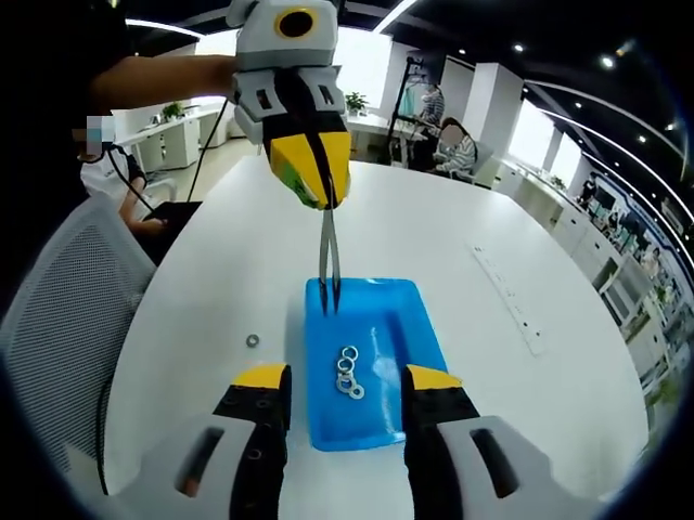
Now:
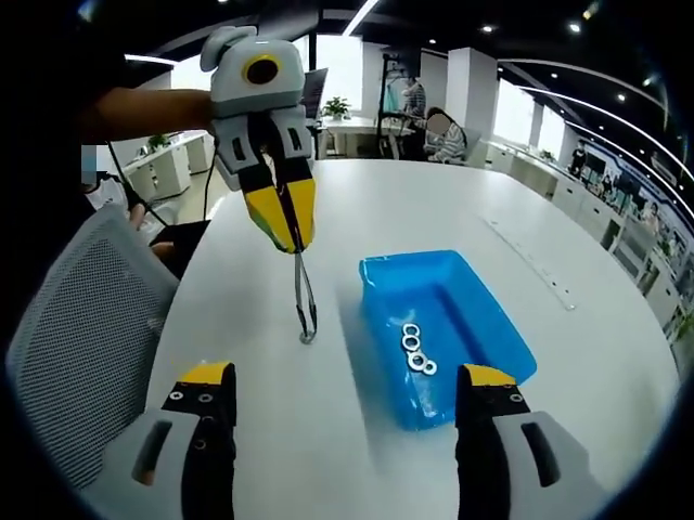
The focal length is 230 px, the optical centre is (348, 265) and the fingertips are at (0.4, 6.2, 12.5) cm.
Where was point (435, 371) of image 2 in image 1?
[362, 396]
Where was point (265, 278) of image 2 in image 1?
[241, 274]
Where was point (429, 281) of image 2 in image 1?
[382, 307]
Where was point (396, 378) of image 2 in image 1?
[318, 399]
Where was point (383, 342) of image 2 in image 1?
[312, 363]
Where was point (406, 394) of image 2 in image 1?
[325, 416]
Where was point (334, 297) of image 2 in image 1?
[285, 310]
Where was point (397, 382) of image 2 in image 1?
[318, 403]
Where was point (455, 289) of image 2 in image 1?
[406, 319]
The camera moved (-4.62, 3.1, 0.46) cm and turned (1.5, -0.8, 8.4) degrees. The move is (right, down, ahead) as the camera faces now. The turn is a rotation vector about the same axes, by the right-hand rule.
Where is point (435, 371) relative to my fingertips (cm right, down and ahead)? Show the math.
In image 1: (362, 396)
Lens distortion: too large to triangulate
Depth by eye ≈ 18.6 cm
Right of the camera ≈ 8.0 cm
Down from the camera ≈ 9.8 cm
Offset = (right, down, depth) - fingertips = (8.0, 9.8, 18.6) - (0.4, 6.2, 12.5) = (7.6, 3.6, 6.1) cm
If I closed now, would that point be between the fingertips? no
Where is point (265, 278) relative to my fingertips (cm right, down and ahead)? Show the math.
In image 1: (241, 274)
Lens distortion: too large to triangulate
Depth by eye ≈ 28.1 cm
Right of the camera ≈ -10.7 cm
Down from the camera ≈ 1.8 cm
Offset = (right, down, depth) - fingertips = (-10.7, 1.8, 28.1) - (0.4, 6.2, 12.5) = (-11.1, -4.4, 15.6) cm
If I closed now, would that point be between the fingertips? no
